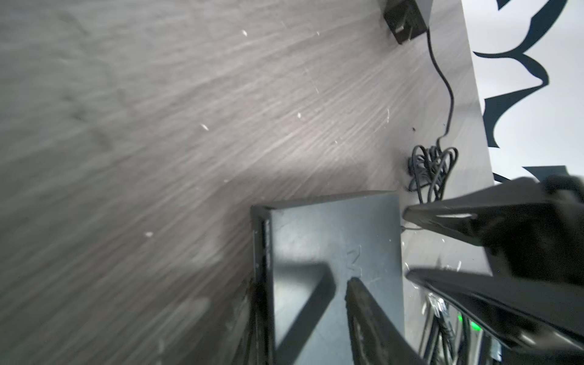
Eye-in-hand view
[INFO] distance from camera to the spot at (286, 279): 3.2 inches
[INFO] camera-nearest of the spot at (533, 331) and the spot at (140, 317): The spot at (140, 317)
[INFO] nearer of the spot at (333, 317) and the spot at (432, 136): The spot at (333, 317)
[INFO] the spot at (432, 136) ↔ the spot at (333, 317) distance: 9.1 inches
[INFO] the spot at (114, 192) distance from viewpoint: 2.8 inches
